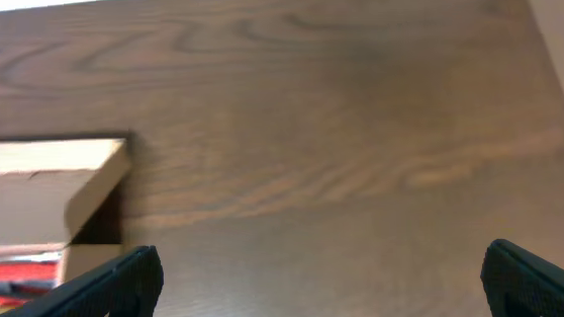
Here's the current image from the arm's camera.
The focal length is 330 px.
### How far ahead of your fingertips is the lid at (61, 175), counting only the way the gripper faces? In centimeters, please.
About 27.0 centimeters.

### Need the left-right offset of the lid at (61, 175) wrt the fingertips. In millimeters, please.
314 millimeters to the left.

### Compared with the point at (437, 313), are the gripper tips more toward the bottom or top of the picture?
Top.

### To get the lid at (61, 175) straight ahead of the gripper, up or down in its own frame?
Down.

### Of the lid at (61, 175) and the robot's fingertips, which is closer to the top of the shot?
The lid at (61, 175).

